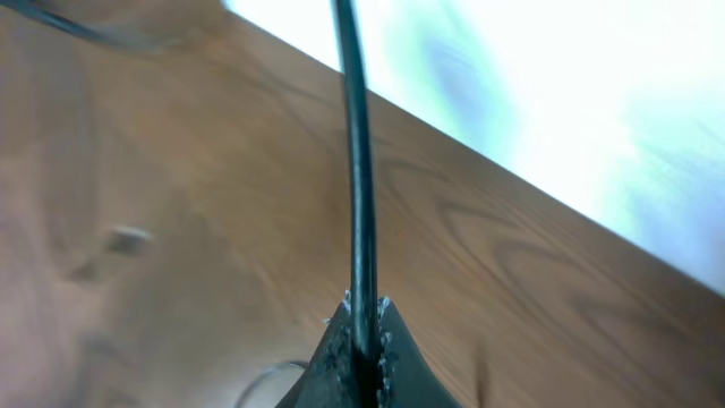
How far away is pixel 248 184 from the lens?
588 mm

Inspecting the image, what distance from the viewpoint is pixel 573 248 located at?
450 millimetres

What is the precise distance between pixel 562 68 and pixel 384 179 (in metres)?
0.270

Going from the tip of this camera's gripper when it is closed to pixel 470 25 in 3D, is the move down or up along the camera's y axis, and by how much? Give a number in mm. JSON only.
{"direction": "up", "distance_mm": 228}

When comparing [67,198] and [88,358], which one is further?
[67,198]

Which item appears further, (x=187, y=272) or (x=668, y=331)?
(x=187, y=272)

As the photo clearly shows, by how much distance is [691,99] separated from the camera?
29.2cm

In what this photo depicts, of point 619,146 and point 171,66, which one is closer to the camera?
point 619,146

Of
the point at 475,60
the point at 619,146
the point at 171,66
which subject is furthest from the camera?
the point at 171,66

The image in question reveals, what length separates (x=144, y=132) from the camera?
2.292 feet

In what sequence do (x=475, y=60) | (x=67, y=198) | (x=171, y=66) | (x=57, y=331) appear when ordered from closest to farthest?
1. (x=475, y=60)
2. (x=57, y=331)
3. (x=67, y=198)
4. (x=171, y=66)

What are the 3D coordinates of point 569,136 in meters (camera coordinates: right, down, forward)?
(0.233, -0.073, 0.404)

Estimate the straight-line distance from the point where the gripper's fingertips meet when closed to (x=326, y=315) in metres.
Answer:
0.381

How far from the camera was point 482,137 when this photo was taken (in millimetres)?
515

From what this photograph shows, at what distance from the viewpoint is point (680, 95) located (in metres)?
0.296

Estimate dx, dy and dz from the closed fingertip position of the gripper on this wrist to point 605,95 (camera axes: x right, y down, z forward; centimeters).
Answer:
(23.1, -13.5, 24.7)

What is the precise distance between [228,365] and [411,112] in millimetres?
453

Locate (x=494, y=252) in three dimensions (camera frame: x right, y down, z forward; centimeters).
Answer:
(17.1, 6.3, 46.4)

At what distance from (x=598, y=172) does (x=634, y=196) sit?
0.141 feet

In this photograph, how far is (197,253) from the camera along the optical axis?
21.18 inches

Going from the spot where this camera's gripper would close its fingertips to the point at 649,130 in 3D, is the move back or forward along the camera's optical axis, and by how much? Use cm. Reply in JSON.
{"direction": "forward", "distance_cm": 23.9}

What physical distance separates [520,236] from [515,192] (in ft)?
0.220

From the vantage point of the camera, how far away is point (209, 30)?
2.786 ft

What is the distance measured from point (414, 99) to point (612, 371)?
427 millimetres

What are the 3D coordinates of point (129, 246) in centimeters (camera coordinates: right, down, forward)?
(-35.5, 6.9, 56.5)

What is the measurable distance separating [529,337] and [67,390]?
571mm

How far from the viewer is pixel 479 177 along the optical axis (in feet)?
1.719
